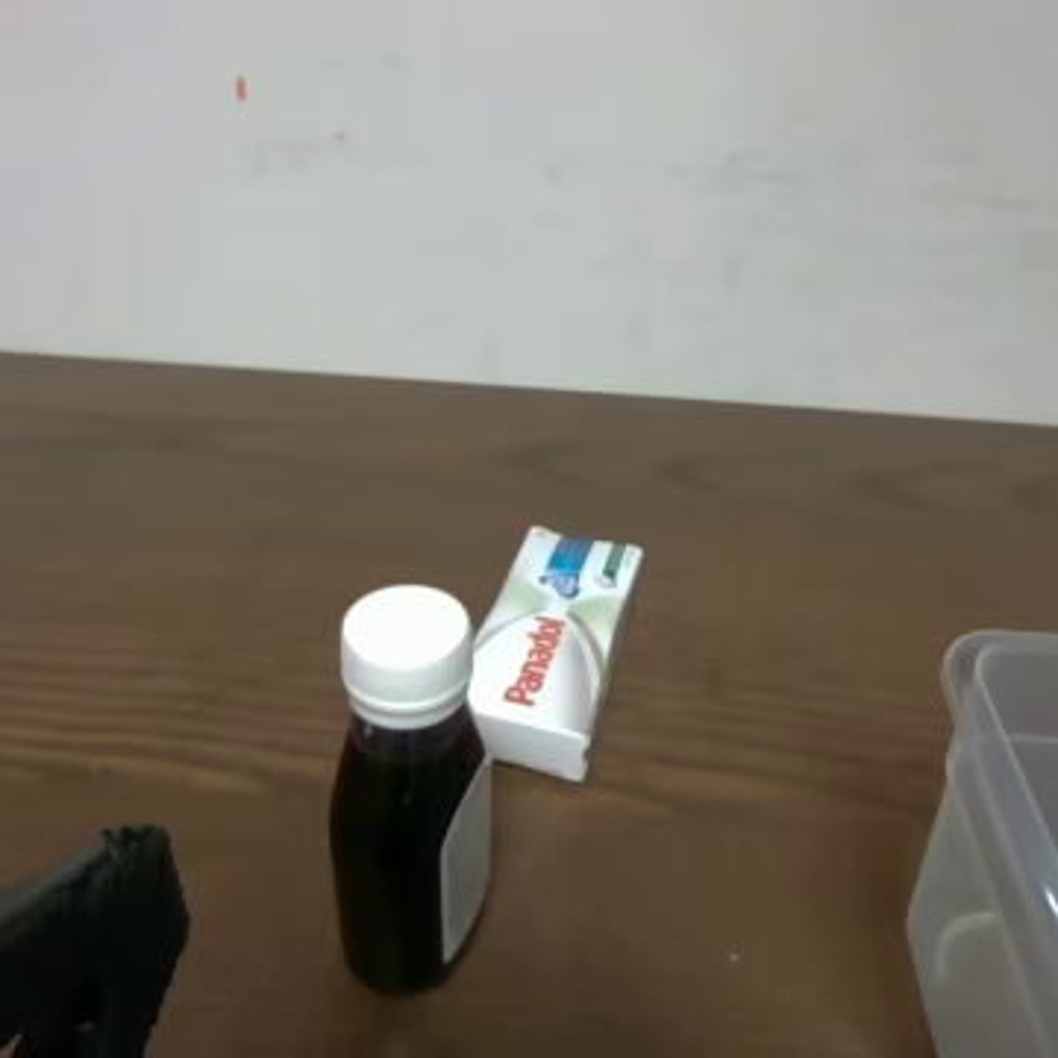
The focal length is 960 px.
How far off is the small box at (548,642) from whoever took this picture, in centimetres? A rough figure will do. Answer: 35 centimetres
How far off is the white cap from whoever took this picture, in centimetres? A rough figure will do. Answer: 22 centimetres
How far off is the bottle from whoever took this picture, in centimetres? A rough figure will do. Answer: 22 centimetres
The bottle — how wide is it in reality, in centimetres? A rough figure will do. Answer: 4 centimetres
